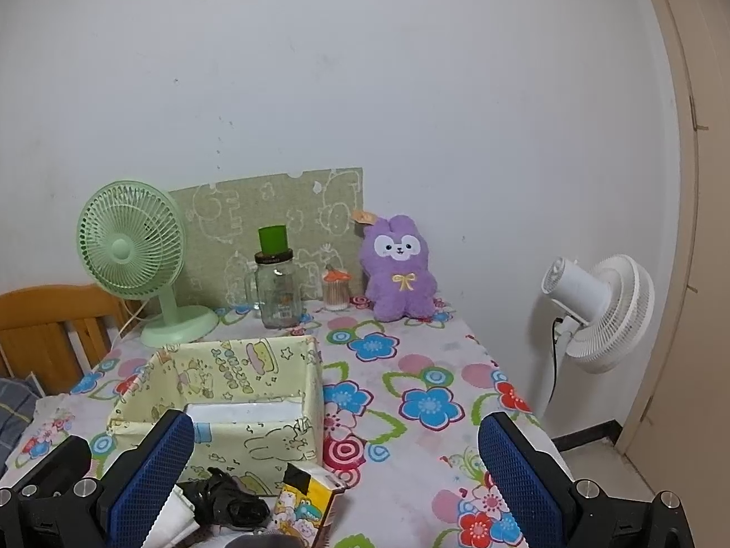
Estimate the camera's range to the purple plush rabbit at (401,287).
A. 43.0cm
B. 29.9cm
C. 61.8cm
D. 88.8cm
C
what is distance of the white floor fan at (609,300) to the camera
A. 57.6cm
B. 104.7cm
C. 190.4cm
A
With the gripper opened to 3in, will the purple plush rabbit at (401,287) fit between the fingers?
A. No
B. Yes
A
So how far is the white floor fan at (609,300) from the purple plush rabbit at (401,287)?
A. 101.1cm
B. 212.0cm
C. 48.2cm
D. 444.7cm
C
